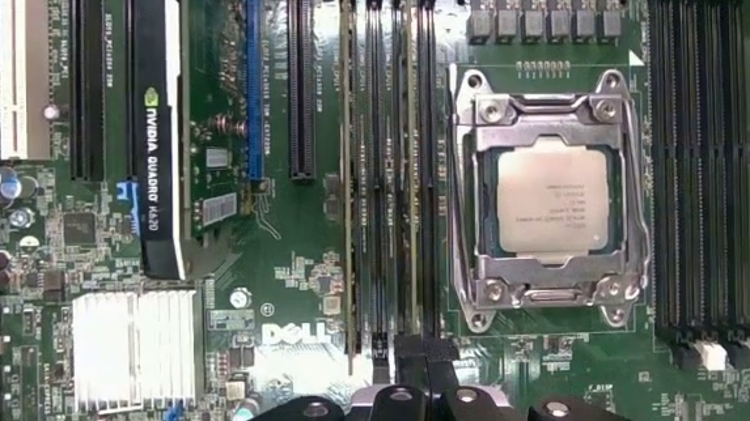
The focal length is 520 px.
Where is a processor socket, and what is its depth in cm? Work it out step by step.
Pixel: (553, 200)
Edge pixels: (452, 199), (642, 193)
Span in the image = √((642 - 452)² + (199 - 193)²) = 190 px
Real span ≈ 7.5 cm
Depth = focal length × real span / span in the image = 520 × 7.5 / 190 = 20.5 cm
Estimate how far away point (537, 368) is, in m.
0.205
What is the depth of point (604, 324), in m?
0.206
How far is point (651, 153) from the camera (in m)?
0.209
